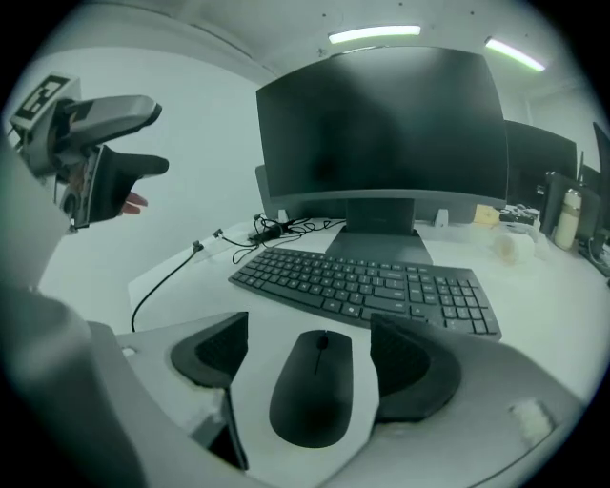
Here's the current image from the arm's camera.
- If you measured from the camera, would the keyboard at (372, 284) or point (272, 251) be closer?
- The keyboard at (372, 284)
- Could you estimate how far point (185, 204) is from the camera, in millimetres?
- Around 532 mm
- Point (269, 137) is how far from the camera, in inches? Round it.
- Around 12 in
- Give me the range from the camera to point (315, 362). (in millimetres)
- Around 100 mm
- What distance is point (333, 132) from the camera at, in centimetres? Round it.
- Around 24 cm
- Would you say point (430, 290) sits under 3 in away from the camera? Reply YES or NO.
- NO
